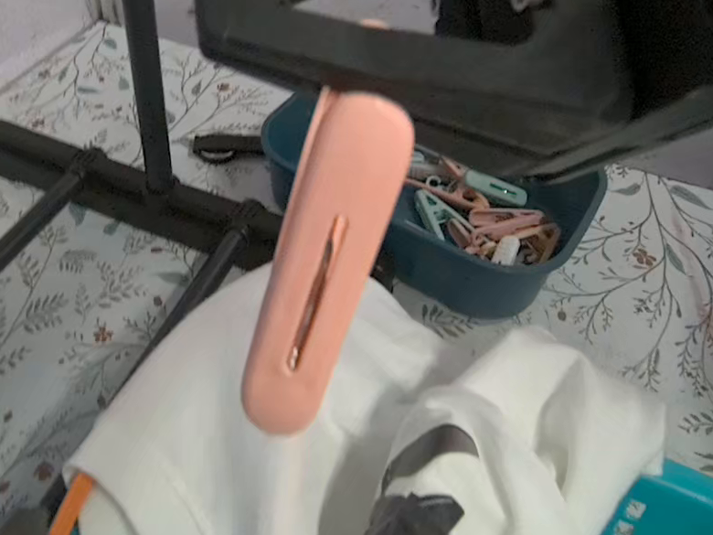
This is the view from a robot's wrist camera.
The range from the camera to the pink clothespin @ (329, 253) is 114 mm.
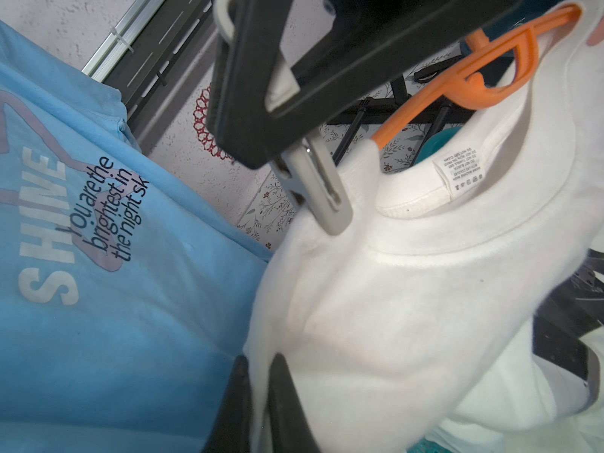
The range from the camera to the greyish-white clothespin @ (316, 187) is 85 mm.
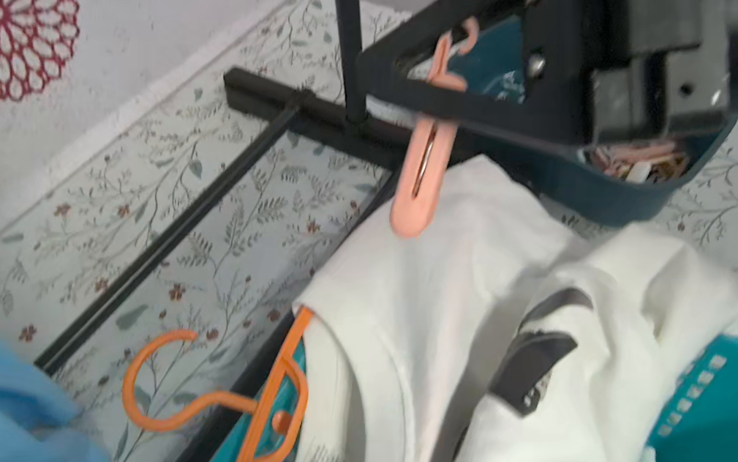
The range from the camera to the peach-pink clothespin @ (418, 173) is 192 mm.
